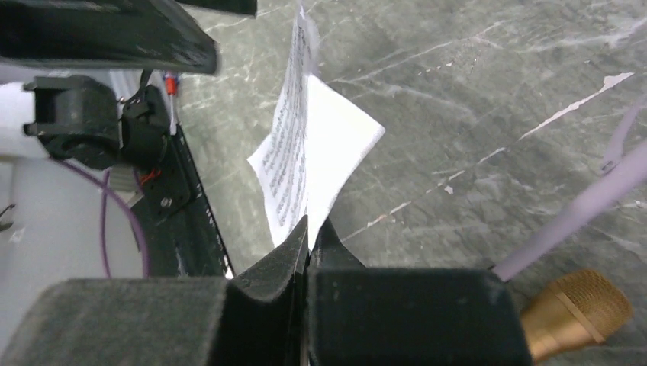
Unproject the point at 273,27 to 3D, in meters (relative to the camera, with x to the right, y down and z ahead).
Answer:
(-0.073, -0.199, 0.428)

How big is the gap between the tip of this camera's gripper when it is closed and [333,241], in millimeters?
40

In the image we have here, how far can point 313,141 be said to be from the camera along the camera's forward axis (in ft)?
0.34

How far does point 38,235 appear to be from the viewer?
538mm

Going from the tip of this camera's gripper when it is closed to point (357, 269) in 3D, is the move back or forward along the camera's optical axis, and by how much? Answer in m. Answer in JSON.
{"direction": "back", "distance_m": 0.114}

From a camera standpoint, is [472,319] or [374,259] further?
[374,259]

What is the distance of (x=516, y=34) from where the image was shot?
31.6cm

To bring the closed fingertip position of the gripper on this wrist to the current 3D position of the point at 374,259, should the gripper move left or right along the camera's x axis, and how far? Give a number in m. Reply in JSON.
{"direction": "right", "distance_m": 0.051}

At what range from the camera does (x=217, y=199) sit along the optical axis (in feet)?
1.37

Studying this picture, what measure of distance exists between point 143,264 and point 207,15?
1.184 ft

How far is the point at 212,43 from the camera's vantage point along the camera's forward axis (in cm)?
14.2

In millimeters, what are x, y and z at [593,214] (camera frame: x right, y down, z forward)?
(146, 18, 181)

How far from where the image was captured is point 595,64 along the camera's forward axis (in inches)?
11.32

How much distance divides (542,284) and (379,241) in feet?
0.47

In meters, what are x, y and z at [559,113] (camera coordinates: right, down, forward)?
(0.205, -0.061, 0.292)

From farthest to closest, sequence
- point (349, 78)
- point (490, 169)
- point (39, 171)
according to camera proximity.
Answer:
point (39, 171) → point (349, 78) → point (490, 169)

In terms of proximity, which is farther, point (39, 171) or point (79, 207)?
point (39, 171)

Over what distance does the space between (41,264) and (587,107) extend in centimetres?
75.2

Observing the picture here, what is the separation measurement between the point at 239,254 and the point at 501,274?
27.6cm

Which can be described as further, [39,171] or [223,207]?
[39,171]

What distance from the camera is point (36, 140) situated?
32.0 cm

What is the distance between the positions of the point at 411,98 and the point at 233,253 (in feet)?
0.88

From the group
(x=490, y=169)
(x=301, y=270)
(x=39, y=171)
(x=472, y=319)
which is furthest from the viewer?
(x=39, y=171)

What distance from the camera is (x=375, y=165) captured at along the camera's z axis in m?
0.35

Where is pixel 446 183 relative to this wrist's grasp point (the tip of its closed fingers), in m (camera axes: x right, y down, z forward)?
(0.119, -0.017, 0.169)

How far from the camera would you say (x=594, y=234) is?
26.9 cm
